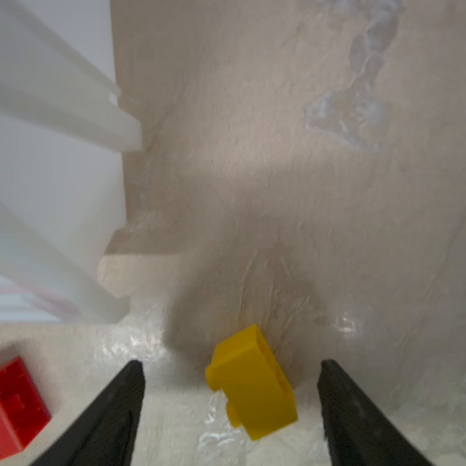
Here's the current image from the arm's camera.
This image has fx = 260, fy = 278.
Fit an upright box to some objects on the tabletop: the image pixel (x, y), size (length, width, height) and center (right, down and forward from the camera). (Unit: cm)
yellow toy block: [260, 396]; [3.2, 2.5, 2.0]; [0.7, 5.1, 10.1] cm

